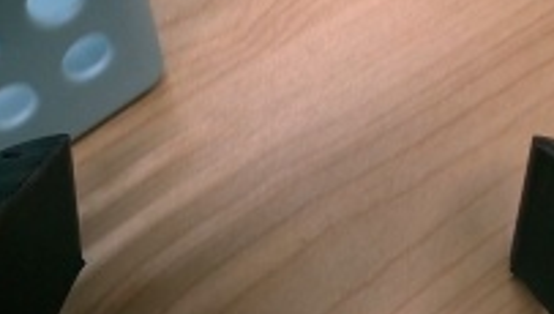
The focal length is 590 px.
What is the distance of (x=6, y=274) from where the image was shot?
0.070 m

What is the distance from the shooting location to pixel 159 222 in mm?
110

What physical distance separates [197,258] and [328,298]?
2.4cm

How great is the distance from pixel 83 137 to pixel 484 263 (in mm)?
80

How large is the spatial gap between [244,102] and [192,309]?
1.68 inches

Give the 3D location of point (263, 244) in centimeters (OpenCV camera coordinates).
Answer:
(-0.3, 1.6, 10.8)

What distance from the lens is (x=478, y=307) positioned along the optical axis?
0.334 ft

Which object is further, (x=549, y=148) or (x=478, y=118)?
(x=478, y=118)

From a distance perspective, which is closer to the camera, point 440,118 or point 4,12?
point 4,12

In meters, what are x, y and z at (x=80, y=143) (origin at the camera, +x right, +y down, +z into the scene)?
(-0.040, -0.003, 0.118)

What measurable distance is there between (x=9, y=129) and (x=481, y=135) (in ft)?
0.287

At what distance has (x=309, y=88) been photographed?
12.1 cm

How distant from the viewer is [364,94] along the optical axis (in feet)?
0.395

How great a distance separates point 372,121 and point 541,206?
4.0cm

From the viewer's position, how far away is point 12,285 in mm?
71

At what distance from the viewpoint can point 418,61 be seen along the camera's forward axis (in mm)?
124

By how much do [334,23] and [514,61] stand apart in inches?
1.48

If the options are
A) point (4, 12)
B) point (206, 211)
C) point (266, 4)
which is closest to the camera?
point (4, 12)

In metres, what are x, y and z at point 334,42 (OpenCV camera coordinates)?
(0.012, -0.024, 0.126)

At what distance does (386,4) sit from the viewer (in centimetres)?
13.0

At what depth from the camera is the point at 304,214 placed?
110mm

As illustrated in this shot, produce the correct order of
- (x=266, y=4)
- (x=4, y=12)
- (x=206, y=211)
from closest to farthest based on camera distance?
(x=4, y=12) → (x=206, y=211) → (x=266, y=4)
